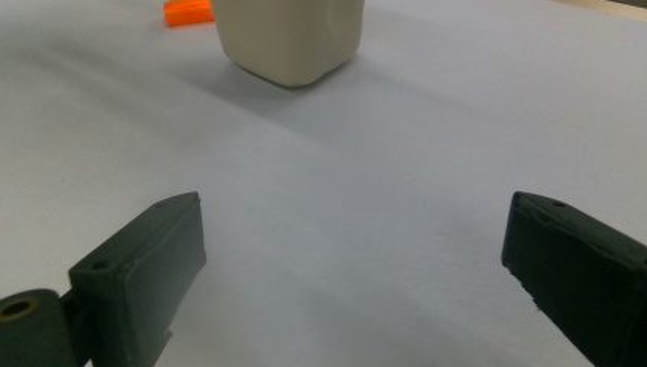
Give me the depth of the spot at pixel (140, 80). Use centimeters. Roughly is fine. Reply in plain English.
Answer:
Measured from the camera, the spot at pixel (140, 80) is 23 cm away.
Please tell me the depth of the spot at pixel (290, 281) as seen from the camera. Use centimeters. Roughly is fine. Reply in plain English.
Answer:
The estimated depth of the spot at pixel (290, 281) from the camera is 14 cm.
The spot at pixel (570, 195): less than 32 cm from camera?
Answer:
Yep.
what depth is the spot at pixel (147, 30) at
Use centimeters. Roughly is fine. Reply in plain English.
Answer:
In camera coordinates, the spot at pixel (147, 30) has a depth of 28 cm.
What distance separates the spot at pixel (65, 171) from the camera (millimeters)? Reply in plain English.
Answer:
From where the picture was taken, the spot at pixel (65, 171) is about 176 mm away.
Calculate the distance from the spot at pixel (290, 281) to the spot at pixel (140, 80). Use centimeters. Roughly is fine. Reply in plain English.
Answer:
The actual distance between the spot at pixel (290, 281) and the spot at pixel (140, 80) is close to 19 cm.
